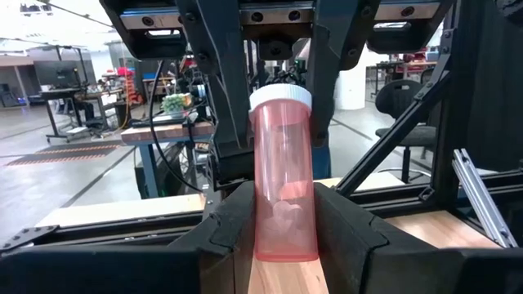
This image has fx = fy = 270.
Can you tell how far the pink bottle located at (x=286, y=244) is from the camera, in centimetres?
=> ~8.8 centimetres.
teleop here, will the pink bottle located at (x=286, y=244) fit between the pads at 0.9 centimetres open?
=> No.
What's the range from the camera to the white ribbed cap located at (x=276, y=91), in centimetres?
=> ~10.9 centimetres.
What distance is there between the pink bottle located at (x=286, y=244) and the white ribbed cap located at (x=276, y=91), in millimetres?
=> ~59 millimetres.
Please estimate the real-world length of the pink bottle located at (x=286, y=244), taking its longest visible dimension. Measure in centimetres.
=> ~6.8 centimetres.
